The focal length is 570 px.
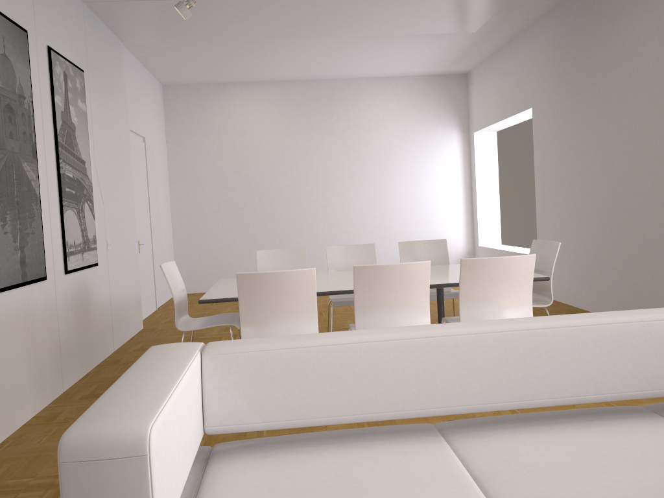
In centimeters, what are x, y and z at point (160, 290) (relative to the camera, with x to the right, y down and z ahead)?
(-255, 79, 854)

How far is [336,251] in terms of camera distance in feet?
18.0

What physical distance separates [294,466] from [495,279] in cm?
222

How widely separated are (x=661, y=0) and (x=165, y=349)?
5079mm

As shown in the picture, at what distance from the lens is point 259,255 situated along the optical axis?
213 inches

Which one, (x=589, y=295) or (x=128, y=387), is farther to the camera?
(x=589, y=295)

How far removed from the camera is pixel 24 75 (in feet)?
13.1

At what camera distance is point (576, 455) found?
1.63 metres

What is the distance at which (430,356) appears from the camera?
182 centimetres

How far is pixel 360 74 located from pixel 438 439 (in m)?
8.43

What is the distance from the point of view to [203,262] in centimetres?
973

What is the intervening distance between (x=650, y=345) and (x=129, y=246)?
5.61 metres

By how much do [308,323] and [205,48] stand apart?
17.5 ft

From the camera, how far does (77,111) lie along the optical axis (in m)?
4.97

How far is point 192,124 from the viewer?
9.62 m

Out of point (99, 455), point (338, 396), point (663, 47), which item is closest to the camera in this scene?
point (99, 455)

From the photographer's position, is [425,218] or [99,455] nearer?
[99,455]

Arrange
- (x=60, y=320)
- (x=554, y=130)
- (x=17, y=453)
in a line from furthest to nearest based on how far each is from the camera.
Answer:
(x=554, y=130), (x=60, y=320), (x=17, y=453)

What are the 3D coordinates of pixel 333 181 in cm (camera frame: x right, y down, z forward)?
(3, -95, 985)

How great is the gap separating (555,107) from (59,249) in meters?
5.57

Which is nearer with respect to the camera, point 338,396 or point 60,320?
point 338,396

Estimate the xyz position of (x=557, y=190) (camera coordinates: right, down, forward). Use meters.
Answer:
(2.71, -0.55, 6.89)

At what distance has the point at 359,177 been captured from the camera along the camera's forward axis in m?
9.88
